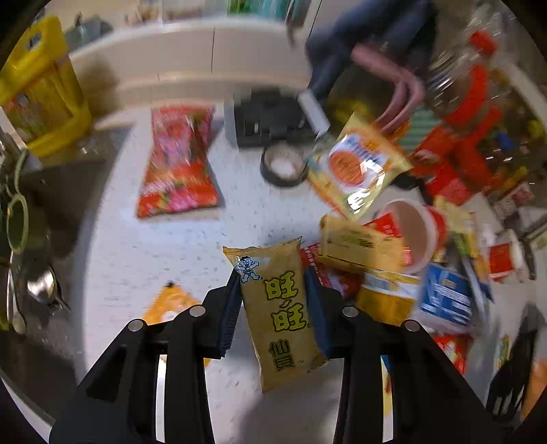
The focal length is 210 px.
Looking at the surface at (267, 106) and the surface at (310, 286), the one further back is the surface at (267, 106).
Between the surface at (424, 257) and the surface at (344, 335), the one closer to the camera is the surface at (344, 335).
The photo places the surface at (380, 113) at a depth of 199mm.
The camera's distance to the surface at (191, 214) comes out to 183mm.
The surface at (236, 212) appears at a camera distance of 194mm.
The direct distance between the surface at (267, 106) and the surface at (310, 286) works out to 220mm.
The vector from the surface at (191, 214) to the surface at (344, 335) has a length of 165mm.
